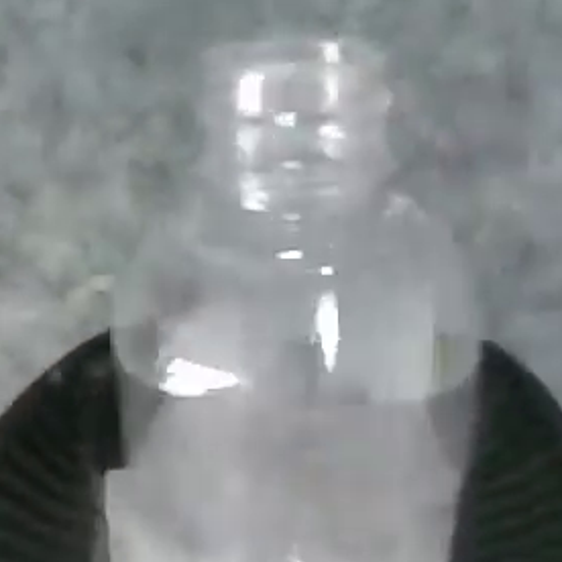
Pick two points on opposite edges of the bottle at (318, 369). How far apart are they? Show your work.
True span ≈ 4.7 cm
Endpoints: (122, 365), (474, 373)
Span in pixels = sqrt((474 - 122)^2 + (373 - 365)^2) = 352 px
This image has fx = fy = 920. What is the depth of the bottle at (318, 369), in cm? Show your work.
Distance from the camera = focal length * true span / span in pixels = 920 * 4.7 / 352 = 12.3 cm
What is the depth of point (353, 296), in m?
0.12
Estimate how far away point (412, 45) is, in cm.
11.9
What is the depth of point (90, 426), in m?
0.11
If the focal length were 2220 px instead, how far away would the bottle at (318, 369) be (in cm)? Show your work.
Distance from the camera = focal length * true span / span in pixels = 2220 * 4.7 / 352 = 29.6 cm
